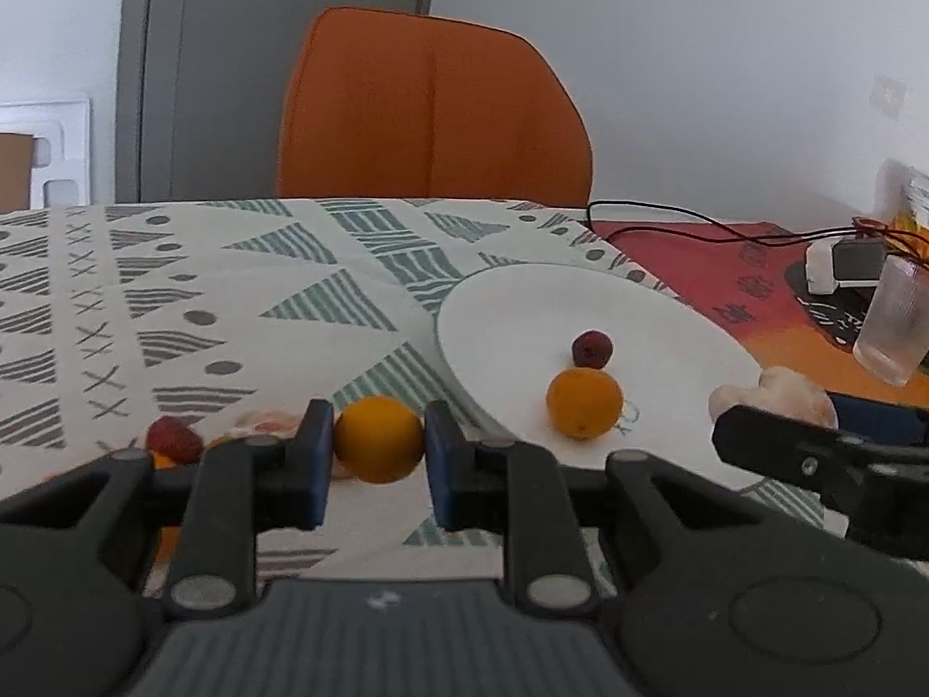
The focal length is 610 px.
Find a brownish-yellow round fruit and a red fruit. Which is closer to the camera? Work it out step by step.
Brownish-yellow round fruit: at (377, 431), depth ≈ 12.9 cm
Red fruit: at (590, 350), depth ≈ 33.4 cm
Depths: 12.9 < 33.4
Closer to the camera: brownish-yellow round fruit
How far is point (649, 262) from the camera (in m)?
0.54
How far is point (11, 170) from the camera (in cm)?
135.1
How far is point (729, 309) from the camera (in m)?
0.48
